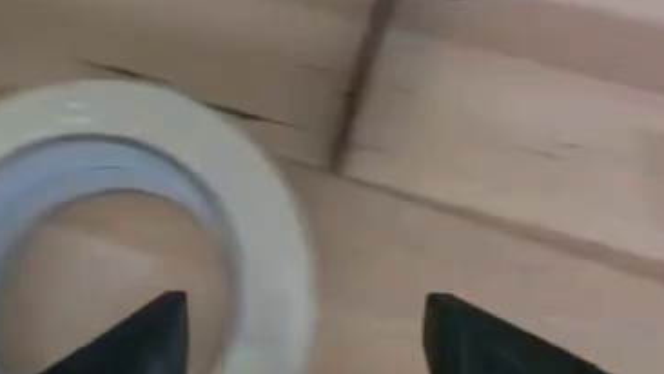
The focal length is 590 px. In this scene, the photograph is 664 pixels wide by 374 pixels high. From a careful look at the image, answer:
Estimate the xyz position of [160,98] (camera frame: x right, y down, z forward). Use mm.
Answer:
(-46, -23, 152)

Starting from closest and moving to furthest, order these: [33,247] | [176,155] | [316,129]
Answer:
[176,155], [33,247], [316,129]

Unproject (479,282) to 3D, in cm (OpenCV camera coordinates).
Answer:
(4.4, 2.9, 18.3)

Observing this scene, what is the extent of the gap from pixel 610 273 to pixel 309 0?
0.134 metres

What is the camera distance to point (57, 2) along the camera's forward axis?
0.206 metres

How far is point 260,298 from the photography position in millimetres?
138

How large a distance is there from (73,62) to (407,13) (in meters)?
0.119

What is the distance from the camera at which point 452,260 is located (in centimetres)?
18.5

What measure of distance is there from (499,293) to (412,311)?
27 millimetres

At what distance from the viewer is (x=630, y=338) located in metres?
0.182

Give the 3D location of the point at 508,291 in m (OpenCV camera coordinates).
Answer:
(0.052, 0.032, 0.183)

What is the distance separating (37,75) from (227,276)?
0.324ft

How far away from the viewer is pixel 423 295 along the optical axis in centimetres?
18.0

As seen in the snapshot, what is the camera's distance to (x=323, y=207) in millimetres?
187

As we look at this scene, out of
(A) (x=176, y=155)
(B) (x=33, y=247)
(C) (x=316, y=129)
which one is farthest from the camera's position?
(C) (x=316, y=129)

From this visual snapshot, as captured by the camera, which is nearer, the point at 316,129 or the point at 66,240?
the point at 66,240

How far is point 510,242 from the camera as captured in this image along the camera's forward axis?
189mm

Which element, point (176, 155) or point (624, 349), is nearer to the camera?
point (176, 155)

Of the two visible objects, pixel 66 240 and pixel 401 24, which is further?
pixel 401 24

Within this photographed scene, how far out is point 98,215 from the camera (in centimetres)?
17.9

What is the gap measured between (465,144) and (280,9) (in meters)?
0.080

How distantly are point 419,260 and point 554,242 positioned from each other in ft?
0.139

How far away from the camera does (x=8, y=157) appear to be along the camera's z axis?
14.6 centimetres
